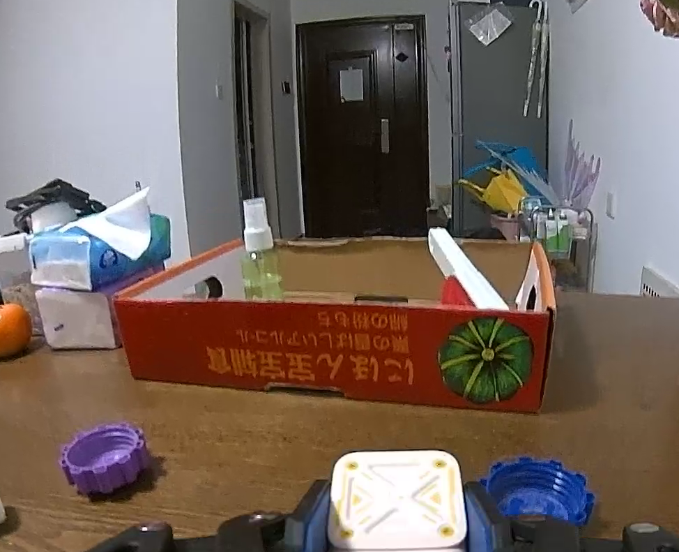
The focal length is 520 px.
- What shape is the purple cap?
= Round with ridged edges
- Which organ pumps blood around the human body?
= The heart
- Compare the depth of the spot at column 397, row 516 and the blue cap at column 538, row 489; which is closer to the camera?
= spot at column 397, row 516
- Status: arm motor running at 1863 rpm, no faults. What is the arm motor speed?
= 1863 rpm
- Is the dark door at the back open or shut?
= The dark door at the back is shut.
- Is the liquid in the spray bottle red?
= No, the liquid in the spray bottle is yellow-green.
